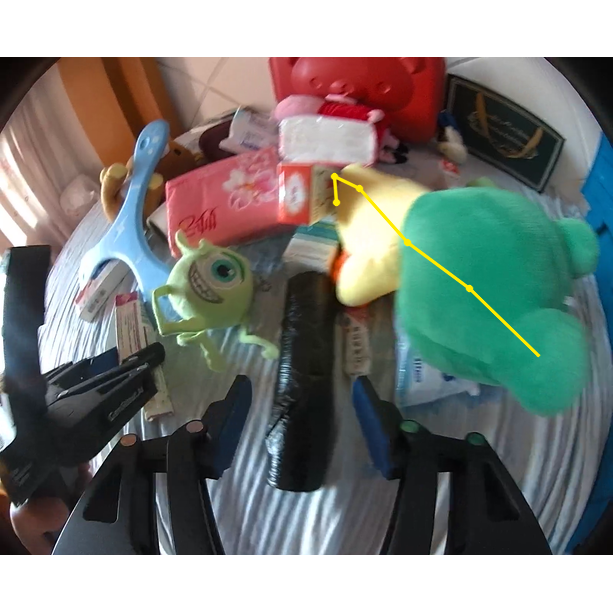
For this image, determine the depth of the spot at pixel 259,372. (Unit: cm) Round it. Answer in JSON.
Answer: {"estimate_cm": 17}
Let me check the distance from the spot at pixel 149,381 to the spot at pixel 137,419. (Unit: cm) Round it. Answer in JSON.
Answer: {"estimate_cm": 8}
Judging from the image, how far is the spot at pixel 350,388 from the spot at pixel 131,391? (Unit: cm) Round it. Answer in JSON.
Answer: {"estimate_cm": 14}
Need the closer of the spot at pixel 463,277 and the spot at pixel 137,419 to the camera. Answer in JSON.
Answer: {"estimate": "spot at pixel 463,277"}
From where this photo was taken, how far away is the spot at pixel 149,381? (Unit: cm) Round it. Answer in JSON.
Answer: {"estimate_cm": 12}
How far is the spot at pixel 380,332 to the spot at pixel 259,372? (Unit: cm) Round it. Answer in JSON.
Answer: {"estimate_cm": 9}
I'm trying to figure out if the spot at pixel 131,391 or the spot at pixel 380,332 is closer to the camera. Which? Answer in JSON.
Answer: {"estimate": "spot at pixel 131,391"}
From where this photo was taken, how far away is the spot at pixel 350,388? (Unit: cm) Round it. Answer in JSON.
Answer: {"estimate_cm": 15}
